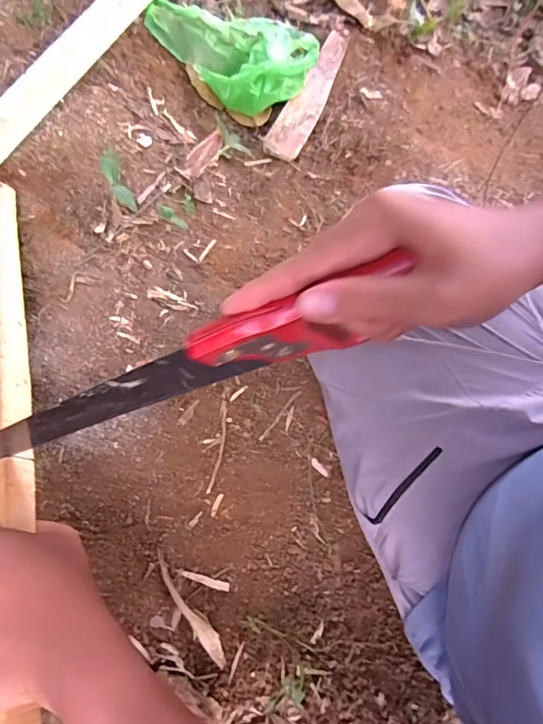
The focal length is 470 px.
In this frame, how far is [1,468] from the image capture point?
0.36m

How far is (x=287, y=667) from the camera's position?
479mm

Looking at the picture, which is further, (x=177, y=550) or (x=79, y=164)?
(x=79, y=164)

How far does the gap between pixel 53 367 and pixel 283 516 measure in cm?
28.8

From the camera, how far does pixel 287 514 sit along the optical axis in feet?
1.66

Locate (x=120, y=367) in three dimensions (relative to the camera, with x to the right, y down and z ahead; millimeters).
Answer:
(-164, 5, 484)

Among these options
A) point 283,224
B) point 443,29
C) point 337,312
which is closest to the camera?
point 337,312

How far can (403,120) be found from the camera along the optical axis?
2.638ft

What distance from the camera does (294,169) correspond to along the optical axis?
730 millimetres

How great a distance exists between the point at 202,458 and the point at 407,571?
0.23m

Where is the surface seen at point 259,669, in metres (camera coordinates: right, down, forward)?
(-0.016, 0.308, 0.470)

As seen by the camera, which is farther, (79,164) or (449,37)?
(449,37)

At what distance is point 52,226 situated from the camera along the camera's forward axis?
504 mm

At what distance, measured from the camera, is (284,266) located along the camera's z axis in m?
0.26

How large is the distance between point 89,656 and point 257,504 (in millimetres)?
237

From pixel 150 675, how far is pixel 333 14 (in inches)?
39.18

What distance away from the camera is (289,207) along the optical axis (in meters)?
0.70

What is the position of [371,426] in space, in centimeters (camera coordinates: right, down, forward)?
(8.9, 6.0, 44.4)

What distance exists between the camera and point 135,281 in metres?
0.51

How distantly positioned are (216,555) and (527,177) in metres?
0.89

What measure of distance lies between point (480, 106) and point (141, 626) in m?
1.06

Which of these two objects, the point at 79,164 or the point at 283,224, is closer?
the point at 79,164

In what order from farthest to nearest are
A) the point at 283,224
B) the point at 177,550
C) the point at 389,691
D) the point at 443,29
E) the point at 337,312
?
the point at 443,29 → the point at 283,224 → the point at 389,691 → the point at 177,550 → the point at 337,312
